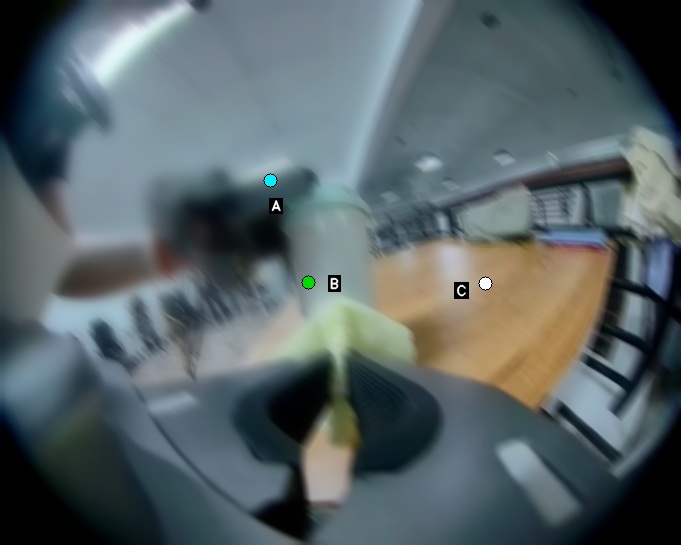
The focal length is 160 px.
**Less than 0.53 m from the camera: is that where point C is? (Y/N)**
Y.

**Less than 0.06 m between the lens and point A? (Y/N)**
N.

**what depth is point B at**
0.14 m.

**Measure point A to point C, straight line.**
0.39 m.

